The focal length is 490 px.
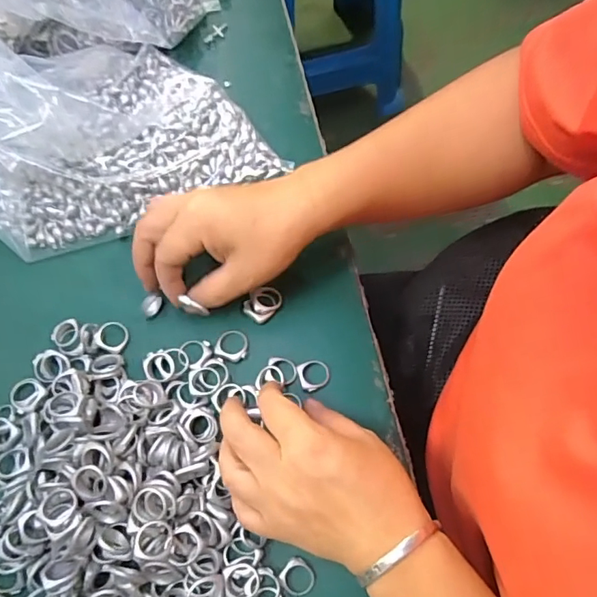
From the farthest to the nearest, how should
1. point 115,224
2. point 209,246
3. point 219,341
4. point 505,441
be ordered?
point 115,224 > point 219,341 > point 209,246 > point 505,441

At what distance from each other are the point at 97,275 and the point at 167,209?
95 mm

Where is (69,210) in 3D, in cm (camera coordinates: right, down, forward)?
(-17.9, -6.4, 40.4)

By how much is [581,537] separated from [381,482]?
0.101m

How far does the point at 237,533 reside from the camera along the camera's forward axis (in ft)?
0.961

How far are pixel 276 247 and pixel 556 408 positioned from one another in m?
0.191

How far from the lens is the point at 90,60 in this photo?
444 millimetres

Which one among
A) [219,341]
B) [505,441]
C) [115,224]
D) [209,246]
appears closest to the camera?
[505,441]

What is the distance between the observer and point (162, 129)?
413 mm

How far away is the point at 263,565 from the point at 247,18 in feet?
1.538

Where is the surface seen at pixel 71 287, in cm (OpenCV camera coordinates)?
(-17.4, -0.5, 38.8)

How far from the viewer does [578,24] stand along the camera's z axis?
0.283 metres

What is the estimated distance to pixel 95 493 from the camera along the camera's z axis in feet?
0.939

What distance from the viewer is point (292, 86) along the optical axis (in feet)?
1.487

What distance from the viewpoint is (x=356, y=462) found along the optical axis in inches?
10.14

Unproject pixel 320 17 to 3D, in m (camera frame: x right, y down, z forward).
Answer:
(0.058, -0.678, 1.338)

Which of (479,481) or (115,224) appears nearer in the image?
(479,481)

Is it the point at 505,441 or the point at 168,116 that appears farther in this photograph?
the point at 168,116

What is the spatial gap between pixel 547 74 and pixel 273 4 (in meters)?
0.301

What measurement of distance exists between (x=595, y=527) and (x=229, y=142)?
14.04 inches

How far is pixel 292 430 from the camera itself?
27.2 centimetres

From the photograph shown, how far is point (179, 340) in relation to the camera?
1.191 feet

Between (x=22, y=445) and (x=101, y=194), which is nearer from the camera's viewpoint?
(x=22, y=445)
